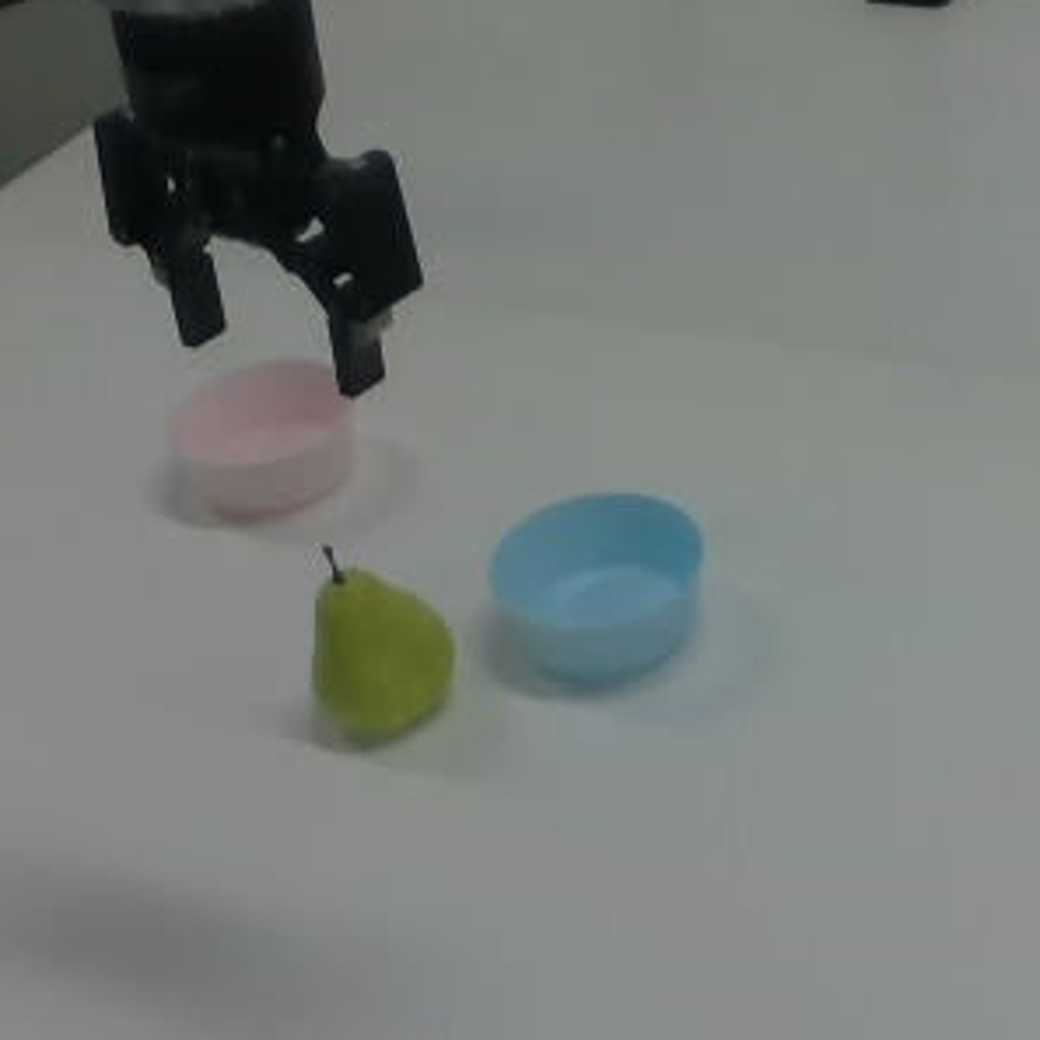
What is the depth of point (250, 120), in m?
0.802
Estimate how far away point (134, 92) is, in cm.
81.0
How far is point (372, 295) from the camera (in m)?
0.820
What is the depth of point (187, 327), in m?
0.906
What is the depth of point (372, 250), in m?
0.815
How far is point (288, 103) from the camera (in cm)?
80.9
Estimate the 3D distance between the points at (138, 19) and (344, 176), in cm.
10.0
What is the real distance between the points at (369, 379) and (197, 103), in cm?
13.2
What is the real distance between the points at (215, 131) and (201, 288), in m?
0.121
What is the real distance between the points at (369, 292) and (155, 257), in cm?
12.4
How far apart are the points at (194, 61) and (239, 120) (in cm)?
2.8
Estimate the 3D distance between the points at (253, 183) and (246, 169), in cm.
0.6
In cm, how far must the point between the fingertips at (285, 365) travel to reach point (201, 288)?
5.1
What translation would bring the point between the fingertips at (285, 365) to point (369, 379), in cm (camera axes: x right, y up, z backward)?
4.0, -0.7, 4.0
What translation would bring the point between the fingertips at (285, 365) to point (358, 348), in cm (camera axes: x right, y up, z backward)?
3.7, 0.6, 4.7
